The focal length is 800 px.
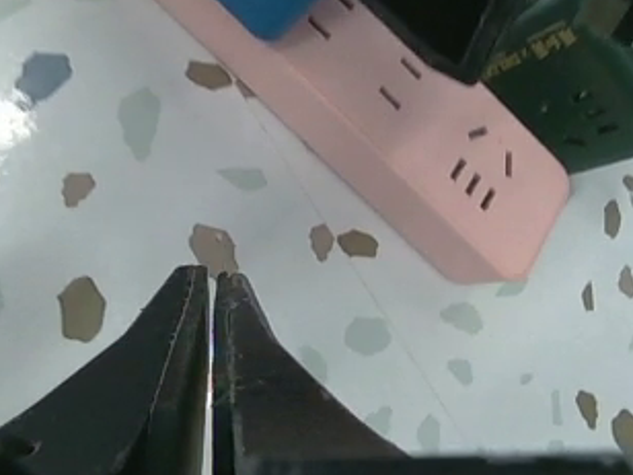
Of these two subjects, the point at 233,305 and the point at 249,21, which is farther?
the point at 249,21

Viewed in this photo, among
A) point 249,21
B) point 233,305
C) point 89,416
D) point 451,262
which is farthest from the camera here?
point 451,262

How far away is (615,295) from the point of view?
293 mm

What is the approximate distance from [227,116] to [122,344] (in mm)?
133

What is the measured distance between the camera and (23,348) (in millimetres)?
192

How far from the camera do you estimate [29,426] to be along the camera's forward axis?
0.08 metres

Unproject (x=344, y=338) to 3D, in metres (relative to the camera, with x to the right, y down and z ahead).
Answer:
(0.008, 0.028, 0.237)

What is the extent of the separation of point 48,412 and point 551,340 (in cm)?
21.9

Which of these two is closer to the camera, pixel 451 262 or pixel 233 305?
pixel 233 305

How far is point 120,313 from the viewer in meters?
0.20

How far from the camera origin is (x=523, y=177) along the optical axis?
0.24 metres

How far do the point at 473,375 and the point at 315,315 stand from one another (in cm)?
5.8

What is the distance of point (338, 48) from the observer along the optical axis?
0.22 meters

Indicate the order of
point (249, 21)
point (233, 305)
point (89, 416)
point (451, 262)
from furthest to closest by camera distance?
point (451, 262), point (249, 21), point (233, 305), point (89, 416)

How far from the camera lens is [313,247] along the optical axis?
236 millimetres

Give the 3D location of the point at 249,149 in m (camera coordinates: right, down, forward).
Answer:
(-0.019, -0.026, 0.230)

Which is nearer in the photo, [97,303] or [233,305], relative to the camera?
[233,305]

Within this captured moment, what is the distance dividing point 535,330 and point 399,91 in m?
0.10

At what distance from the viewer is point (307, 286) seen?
23.3cm

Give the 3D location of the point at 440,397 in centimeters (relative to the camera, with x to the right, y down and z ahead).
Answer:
(3.7, 4.7, 25.0)

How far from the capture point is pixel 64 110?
0.20 metres

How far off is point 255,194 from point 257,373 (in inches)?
5.38

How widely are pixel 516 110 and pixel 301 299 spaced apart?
0.327ft
